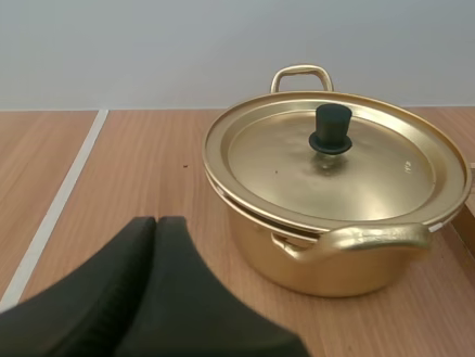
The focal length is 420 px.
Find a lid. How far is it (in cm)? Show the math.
Pixel: (318, 162)
Edges: (227, 111), (447, 220)
Size in pixels = sqrt((447 - 227)^2 + (220 - 111)^2) = 246 px
True size ≈ 16.8 cm
Depth = focal length * true size / size in pixels = 420 * 16.8 / 246 = 28.7 cm
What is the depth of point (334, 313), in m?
0.261
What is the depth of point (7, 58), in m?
0.473
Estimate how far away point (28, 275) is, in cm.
29.1
